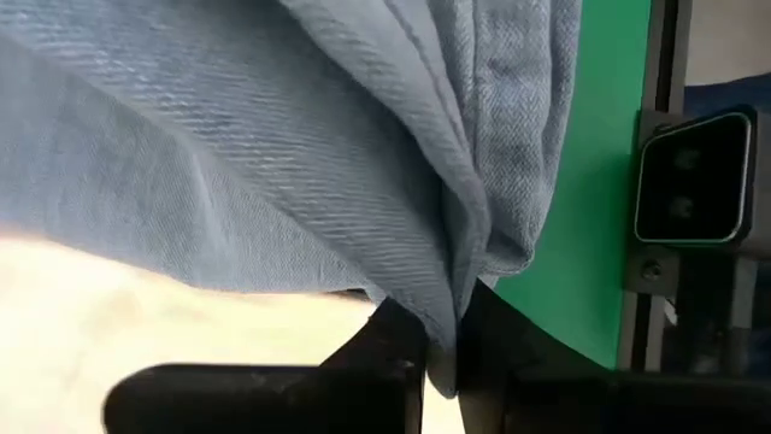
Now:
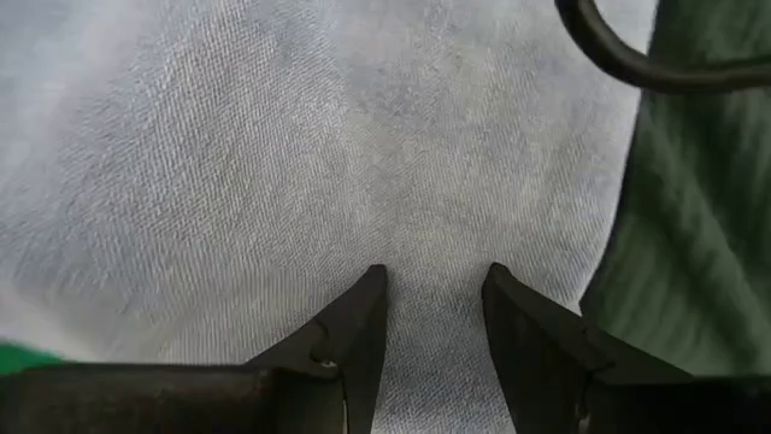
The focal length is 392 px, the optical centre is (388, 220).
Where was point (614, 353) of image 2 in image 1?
on the gripper
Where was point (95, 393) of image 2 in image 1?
on the gripper
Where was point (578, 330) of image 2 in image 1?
on the gripper
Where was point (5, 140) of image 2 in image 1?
out of view
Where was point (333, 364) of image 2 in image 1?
on the gripper
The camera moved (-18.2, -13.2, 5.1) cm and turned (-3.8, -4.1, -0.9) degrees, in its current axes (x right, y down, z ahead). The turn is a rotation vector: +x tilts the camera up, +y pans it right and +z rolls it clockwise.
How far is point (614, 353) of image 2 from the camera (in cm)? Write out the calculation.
In image 1: it moves with the camera, so can't triangulate
Depth ≈ 6.1 cm
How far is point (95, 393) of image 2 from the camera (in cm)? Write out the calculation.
In image 1: it moves with the camera, so can't triangulate
Depth ≈ 3.6 cm
